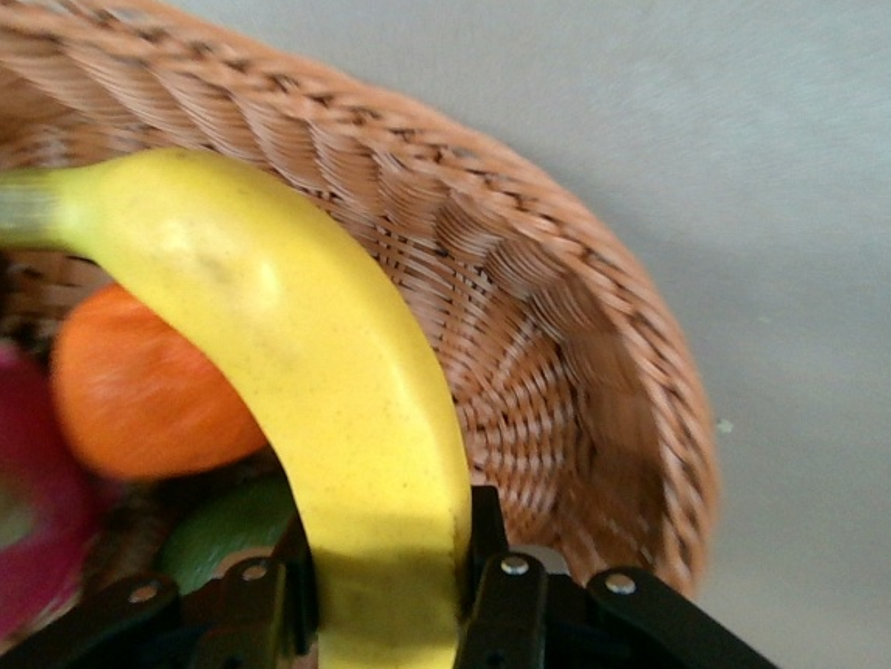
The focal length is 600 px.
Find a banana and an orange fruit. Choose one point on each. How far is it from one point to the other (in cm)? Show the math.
Banana: at (295, 374), depth ≈ 11.8 cm
Orange fruit: at (142, 390), depth ≈ 17.6 cm
Offset in the image plane ≈ 6.1 cm
Depth offset = 17.6 - 11.8 = 5.8 cm
Total distance = √(offset in the image plane² + depth offset²) = √(6.1² + 5.8²) = 8.4 cm
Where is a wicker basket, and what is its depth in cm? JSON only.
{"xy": [561, 390], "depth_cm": 22.9}
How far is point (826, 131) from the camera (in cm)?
21.1
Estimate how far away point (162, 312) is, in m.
0.122
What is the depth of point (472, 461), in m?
0.235
